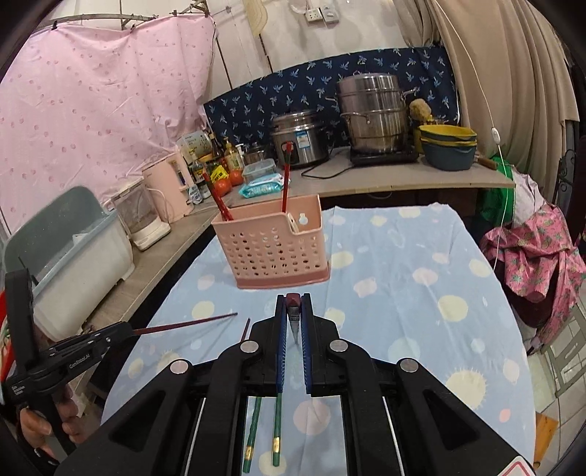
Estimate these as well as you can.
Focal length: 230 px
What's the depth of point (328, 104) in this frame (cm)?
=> 102.3 cm from the camera.
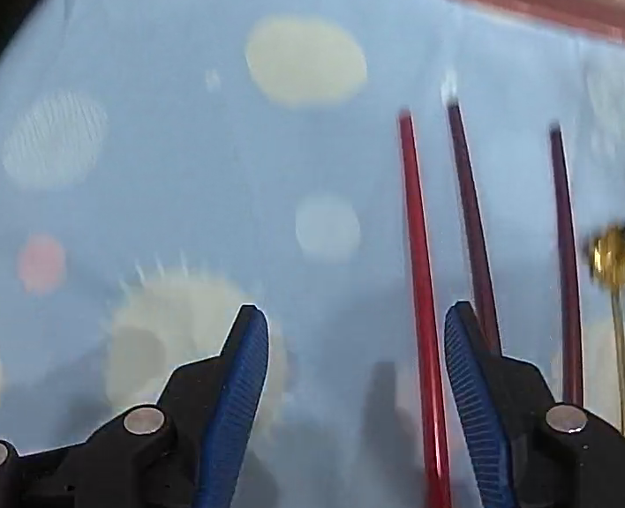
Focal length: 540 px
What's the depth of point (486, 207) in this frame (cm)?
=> 20.2 cm from the camera.
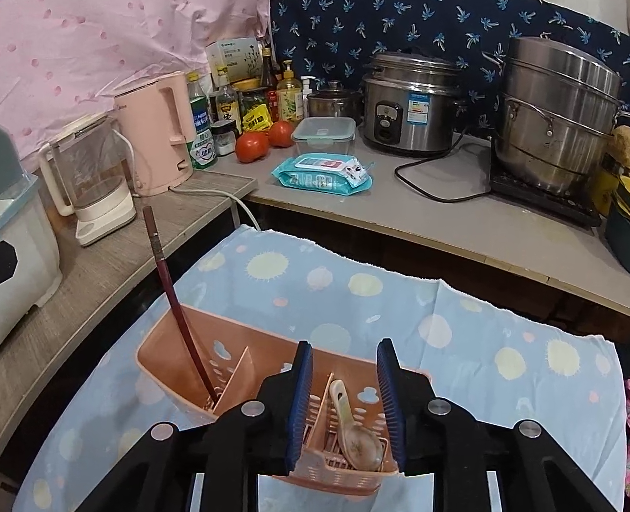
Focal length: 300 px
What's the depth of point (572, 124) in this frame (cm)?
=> 37.2 cm from the camera.
